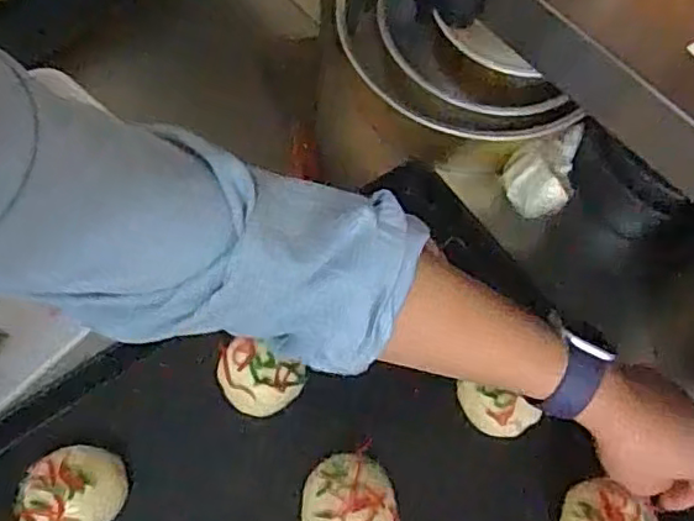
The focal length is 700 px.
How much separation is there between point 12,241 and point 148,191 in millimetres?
53

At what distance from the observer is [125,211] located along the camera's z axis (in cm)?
27.6

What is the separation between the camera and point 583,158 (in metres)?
0.602

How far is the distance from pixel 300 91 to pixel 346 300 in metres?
0.473

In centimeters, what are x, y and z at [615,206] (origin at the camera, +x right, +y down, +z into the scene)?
(24.3, -4.9, 61.6)

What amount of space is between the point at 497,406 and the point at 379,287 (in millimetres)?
232

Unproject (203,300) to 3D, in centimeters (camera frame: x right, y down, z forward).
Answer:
(-6.3, 1.7, 31.6)

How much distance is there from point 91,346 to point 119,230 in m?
0.334

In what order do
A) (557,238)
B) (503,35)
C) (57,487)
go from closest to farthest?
(57,487)
(503,35)
(557,238)

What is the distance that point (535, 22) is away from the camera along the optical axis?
540 millimetres

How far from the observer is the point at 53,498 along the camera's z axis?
493 mm

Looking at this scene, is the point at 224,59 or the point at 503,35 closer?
the point at 503,35

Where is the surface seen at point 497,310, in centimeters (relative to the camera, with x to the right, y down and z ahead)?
(9.0, 2.9, 41.2)

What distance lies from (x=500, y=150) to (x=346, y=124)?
19.6 centimetres

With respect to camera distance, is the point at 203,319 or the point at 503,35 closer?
the point at 203,319

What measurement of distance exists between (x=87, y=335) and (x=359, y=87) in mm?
361

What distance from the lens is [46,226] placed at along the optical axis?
0.843 feet

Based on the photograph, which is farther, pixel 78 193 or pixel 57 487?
pixel 57 487

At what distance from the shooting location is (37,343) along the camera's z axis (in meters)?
0.571

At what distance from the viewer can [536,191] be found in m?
0.597

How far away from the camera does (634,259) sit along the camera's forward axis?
0.634m

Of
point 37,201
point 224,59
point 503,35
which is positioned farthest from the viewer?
point 224,59

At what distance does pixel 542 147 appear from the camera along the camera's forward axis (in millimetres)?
614
